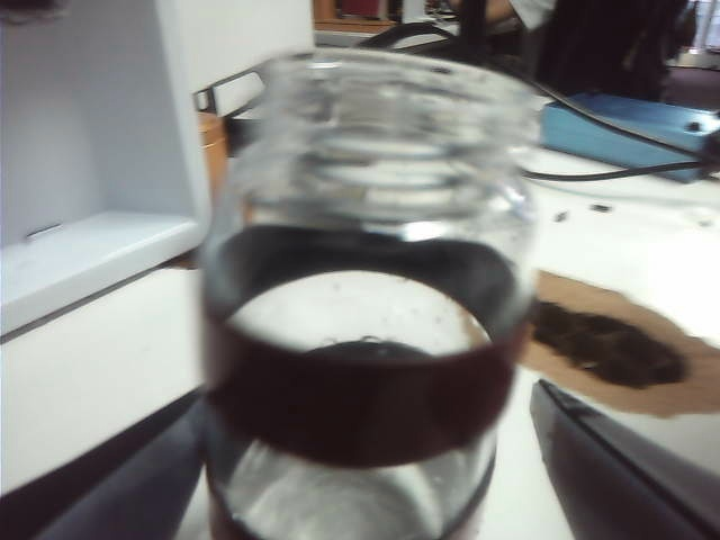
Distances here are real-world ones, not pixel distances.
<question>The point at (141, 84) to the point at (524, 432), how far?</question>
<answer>23.4cm</answer>
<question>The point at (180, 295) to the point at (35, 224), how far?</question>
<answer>7.7cm</answer>
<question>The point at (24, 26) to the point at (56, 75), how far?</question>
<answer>2.4cm</answer>
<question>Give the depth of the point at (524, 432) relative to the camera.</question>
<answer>19.5cm</answer>
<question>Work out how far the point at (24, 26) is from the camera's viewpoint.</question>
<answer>21.4cm</answer>
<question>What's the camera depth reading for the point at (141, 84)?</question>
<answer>24.9cm</answer>
